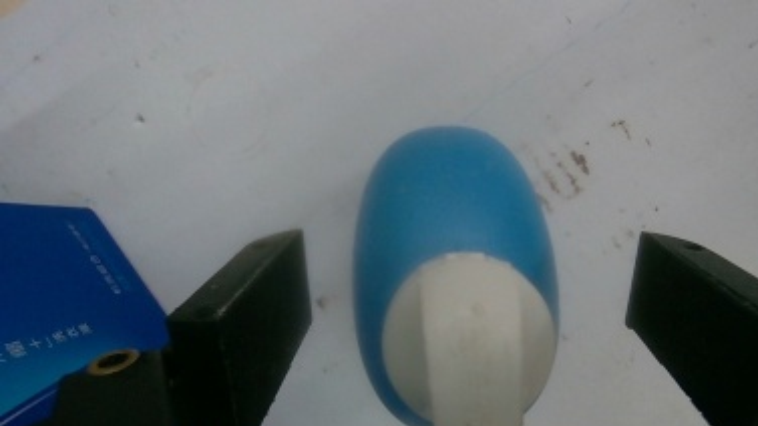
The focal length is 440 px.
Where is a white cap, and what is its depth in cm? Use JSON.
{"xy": [469, 338], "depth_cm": 7.3}
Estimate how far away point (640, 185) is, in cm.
26.8
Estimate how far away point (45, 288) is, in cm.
19.9
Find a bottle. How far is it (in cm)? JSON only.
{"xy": [457, 296], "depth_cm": 7.7}
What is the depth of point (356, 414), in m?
0.275
